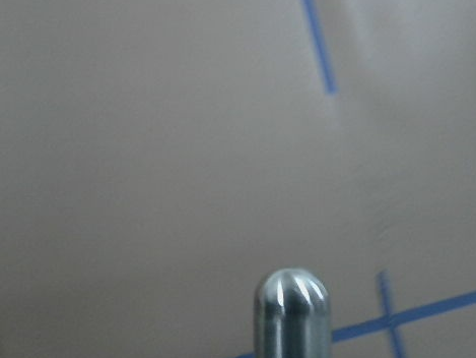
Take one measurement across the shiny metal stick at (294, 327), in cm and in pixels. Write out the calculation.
True size ≈ 2.4 cm
Opposite edges: (255, 327), (329, 327)
Apparent size = 329 - 255 = 74 px
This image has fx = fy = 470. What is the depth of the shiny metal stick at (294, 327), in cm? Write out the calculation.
Distance from the camera = focal length · true size / apparent size = 470 · 2.4 / 74 = 15.2 cm
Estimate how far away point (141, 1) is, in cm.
44.5
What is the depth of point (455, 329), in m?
0.400
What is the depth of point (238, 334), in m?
0.368
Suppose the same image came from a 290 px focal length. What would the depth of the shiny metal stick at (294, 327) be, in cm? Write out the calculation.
Distance from the camera = focal length · true size / apparent size = 290 · 2.4 / 74 = 9.4 cm
